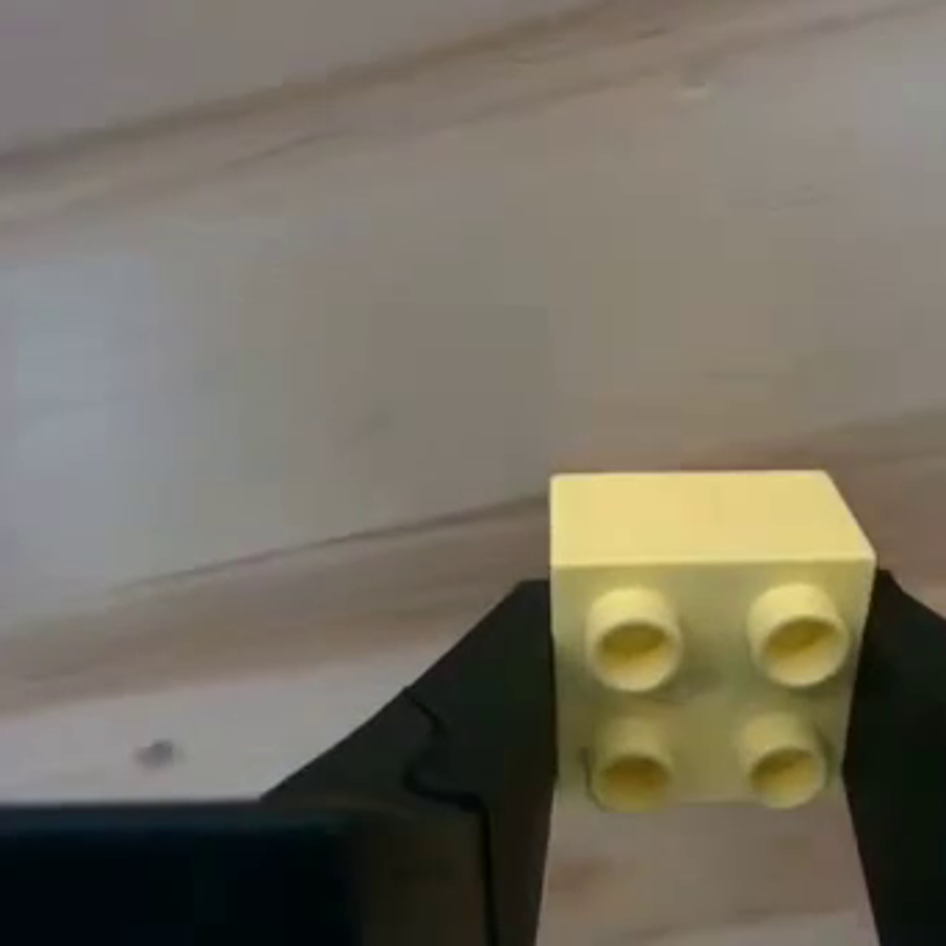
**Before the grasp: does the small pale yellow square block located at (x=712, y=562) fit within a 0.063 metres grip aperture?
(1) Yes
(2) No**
1

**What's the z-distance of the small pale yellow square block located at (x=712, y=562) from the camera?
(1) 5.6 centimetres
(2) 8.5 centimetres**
2

